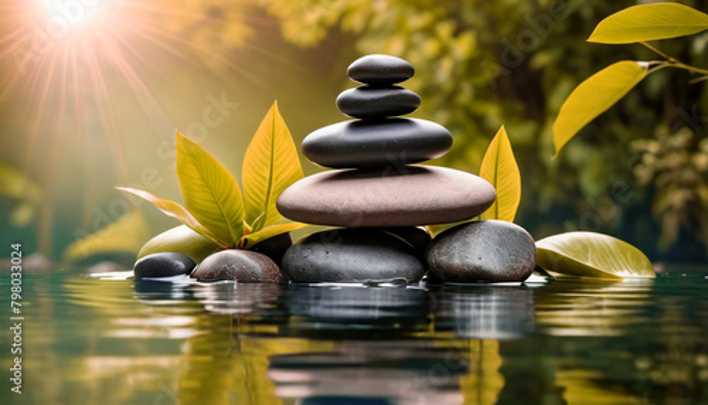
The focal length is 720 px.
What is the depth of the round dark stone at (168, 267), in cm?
248.5
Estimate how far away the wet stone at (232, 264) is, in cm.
228.3
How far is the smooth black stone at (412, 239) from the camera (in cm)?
256.2
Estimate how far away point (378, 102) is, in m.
2.404
